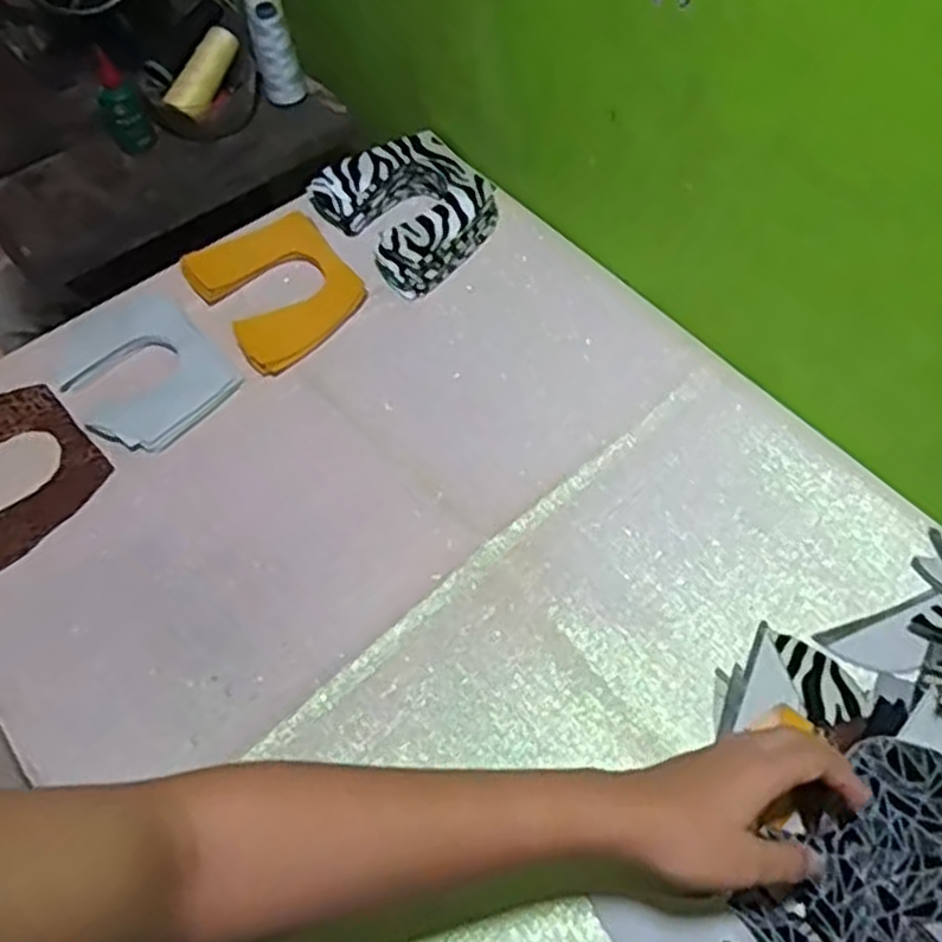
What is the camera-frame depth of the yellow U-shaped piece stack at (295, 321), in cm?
80.3
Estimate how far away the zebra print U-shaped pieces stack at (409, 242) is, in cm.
84.9
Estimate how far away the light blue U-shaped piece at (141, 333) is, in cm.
74.9
